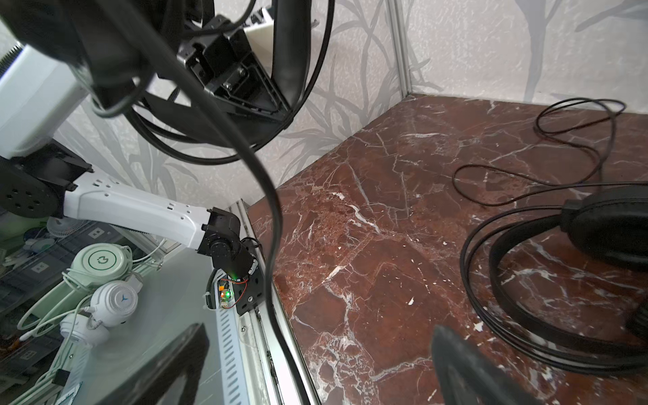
Input: What's the range from the camera to the spot at (351, 163)? A rough figure will do. Answer in a sentence.
Output: From the viewpoint of this photo, the spot at (351, 163) is 26 inches away.
Input: What's the range from the camera to the spot at (208, 68)? A rough figure will do. Answer in a sentence.
Output: From the viewpoint of this photo, the spot at (208, 68) is 9 inches away.
Input: What's the range from the camera to the spot at (287, 274)? A rough figure will do. Answer in a sentence.
Output: From the viewpoint of this photo, the spot at (287, 274) is 19 inches away.
